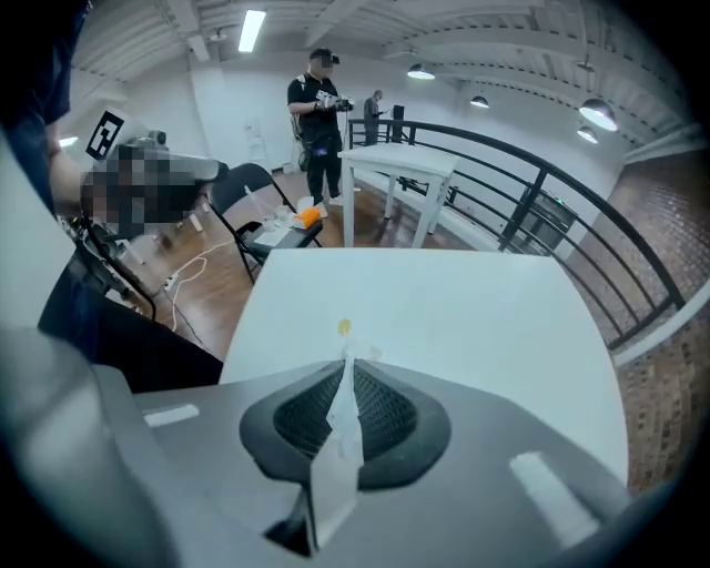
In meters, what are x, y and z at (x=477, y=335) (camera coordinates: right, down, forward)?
(0.134, 0.061, 0.152)

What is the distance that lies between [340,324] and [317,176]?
1695mm

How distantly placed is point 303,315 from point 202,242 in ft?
7.058

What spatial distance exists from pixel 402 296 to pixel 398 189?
2224 mm

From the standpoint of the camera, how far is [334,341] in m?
0.156

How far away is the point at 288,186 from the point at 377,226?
185.3 centimetres

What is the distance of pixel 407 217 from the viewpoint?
1.669 m

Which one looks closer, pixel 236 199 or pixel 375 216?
pixel 236 199

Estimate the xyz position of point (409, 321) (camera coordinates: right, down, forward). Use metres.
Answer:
(0.059, 0.044, 0.169)

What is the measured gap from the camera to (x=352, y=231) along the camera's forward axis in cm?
114.1

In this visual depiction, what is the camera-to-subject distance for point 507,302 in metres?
0.176

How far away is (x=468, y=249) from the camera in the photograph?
4.425 ft

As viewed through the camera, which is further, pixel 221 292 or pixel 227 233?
pixel 227 233

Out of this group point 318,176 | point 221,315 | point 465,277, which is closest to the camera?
point 465,277

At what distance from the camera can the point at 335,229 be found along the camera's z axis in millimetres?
1514

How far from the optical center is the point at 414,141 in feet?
4.812

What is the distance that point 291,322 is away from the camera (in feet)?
0.550
